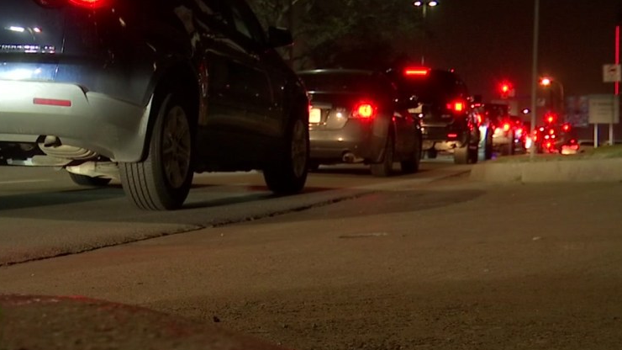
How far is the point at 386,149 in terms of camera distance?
674 inches

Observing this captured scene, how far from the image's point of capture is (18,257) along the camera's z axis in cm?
687

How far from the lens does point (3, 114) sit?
314 inches

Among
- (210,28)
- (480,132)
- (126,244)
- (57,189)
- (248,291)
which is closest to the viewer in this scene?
(248,291)

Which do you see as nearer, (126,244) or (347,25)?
(126,244)

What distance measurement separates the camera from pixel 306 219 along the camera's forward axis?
9674 mm

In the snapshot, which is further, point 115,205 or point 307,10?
point 307,10

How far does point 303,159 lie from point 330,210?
1.90m

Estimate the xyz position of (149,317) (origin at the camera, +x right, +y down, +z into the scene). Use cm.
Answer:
(-46, 41, 346)

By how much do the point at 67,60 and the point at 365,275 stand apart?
274cm

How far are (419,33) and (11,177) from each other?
4819 centimetres

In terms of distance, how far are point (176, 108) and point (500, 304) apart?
159 inches

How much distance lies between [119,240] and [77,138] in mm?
816

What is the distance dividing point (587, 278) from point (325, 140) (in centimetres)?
1014

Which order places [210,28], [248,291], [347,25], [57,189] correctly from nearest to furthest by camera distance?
[248,291], [210,28], [57,189], [347,25]

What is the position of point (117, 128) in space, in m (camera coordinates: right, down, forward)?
(-1.32, -0.32, 8.26)

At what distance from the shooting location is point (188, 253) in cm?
723

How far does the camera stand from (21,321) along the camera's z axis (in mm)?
3294

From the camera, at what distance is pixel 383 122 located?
16862mm

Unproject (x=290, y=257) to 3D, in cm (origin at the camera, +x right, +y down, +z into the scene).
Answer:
(-12, 48, 715)

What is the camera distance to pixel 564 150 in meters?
40.7

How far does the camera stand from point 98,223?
8.61 m

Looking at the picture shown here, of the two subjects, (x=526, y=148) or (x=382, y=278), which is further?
(x=526, y=148)
